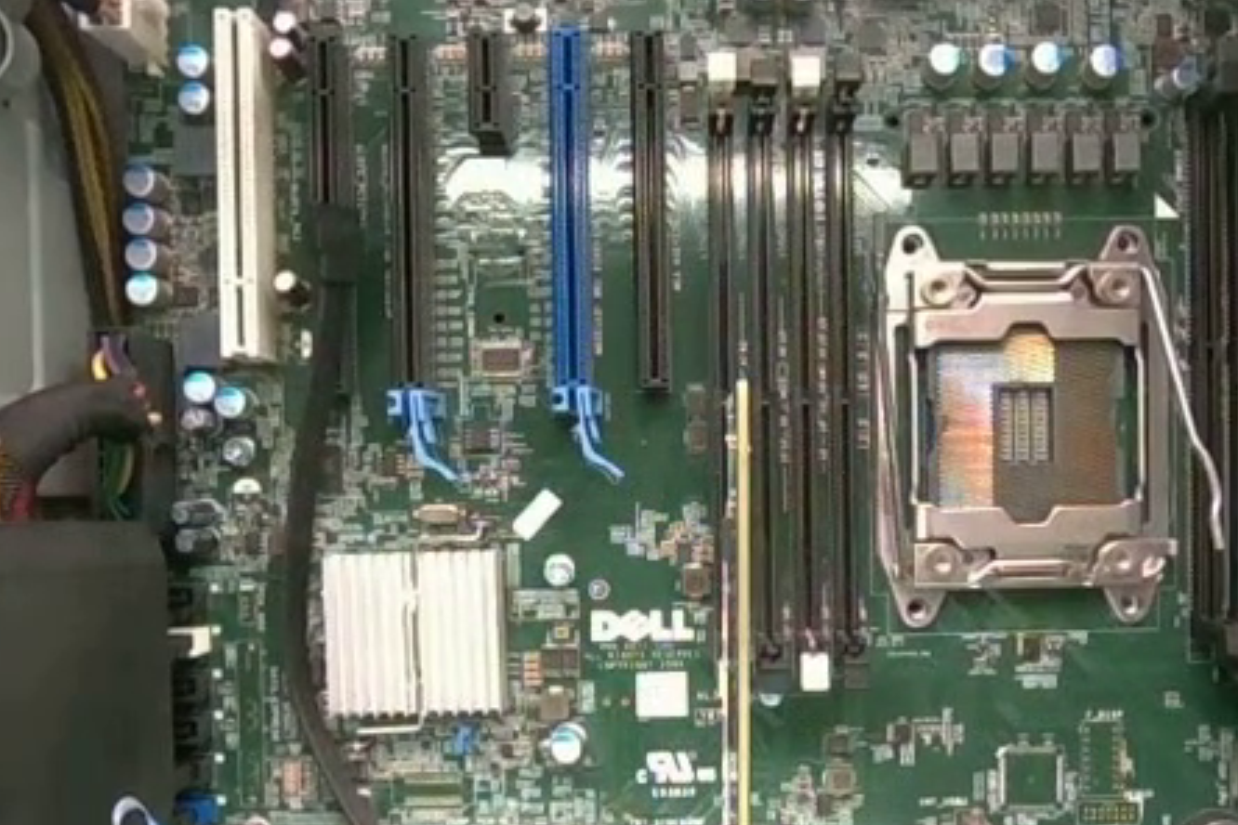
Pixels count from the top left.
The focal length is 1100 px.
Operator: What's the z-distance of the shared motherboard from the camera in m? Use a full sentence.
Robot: The shared motherboard appears at a camera distance of 0.284m.
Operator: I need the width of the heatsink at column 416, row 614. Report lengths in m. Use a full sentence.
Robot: To fit around the heatsink at column 416, row 614, the fingers should spread 0.046m.
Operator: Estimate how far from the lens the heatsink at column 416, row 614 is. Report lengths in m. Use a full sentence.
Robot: The camera's distance to the heatsink at column 416, row 614 comes out to 0.280m.
